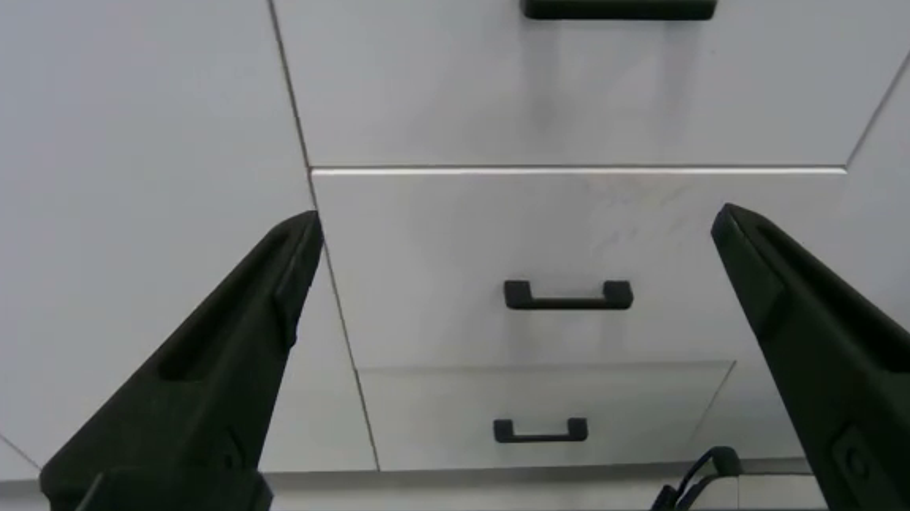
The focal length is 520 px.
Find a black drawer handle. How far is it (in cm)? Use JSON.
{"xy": [546, 5], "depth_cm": 25.9}
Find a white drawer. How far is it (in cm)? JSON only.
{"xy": [434, 408], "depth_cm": 51.9}
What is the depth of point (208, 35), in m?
0.277
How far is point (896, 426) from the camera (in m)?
0.073
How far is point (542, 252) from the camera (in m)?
0.387
